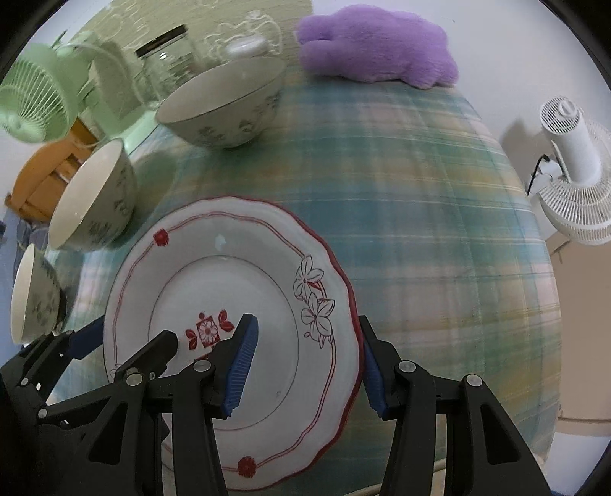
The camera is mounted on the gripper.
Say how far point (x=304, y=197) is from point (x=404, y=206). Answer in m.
0.075 m
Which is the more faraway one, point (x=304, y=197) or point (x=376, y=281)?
point (x=304, y=197)
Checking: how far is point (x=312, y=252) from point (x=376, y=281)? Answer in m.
0.054 m
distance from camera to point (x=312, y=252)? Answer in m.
0.111 m
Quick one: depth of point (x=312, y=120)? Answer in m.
0.210 m
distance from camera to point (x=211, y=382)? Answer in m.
0.066 m
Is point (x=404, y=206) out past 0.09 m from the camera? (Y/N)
Y
